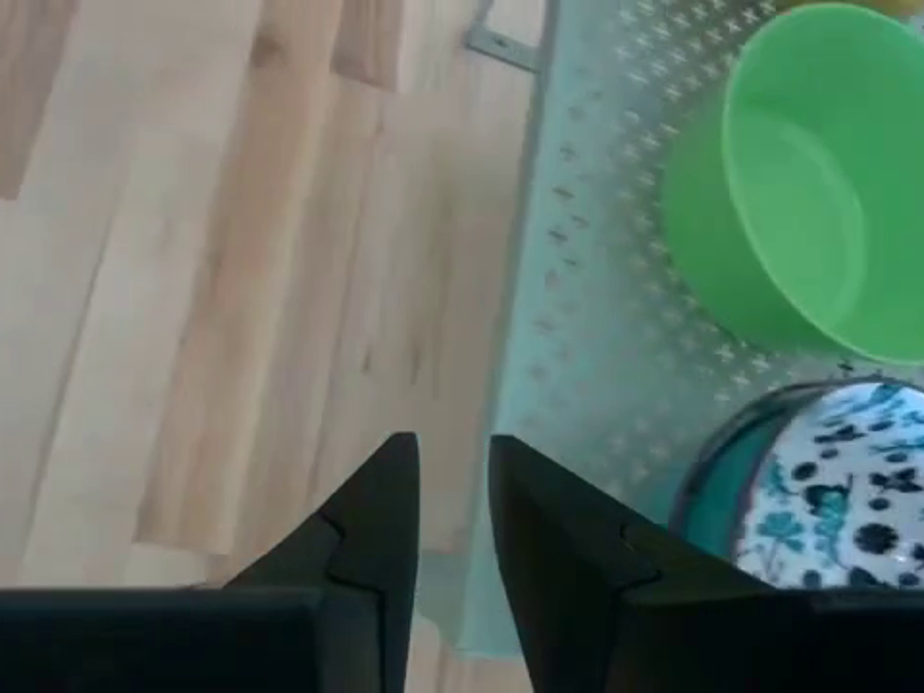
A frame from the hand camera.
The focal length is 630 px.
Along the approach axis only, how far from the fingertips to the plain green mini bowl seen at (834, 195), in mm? Around 139 millimeters.
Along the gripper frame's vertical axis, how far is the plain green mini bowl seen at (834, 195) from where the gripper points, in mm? Up by 30 millimeters.
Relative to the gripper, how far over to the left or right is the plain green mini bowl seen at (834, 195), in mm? Right by 153 millimeters.
